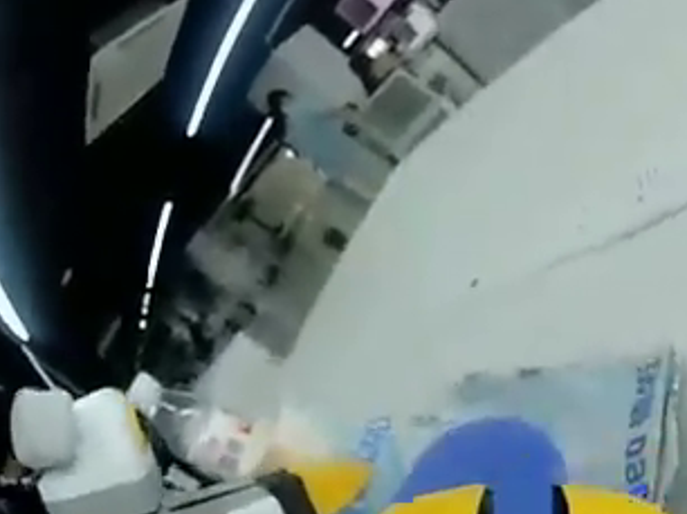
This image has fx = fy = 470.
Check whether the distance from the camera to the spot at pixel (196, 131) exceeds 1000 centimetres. no
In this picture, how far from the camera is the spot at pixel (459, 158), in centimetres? 63.9 centimetres
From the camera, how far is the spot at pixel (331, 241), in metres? 5.368 metres
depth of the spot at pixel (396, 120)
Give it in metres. 2.730 metres
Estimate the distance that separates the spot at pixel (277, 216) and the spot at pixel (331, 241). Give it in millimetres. 692 millimetres
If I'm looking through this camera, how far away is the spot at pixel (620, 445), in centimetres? 13.6 centimetres
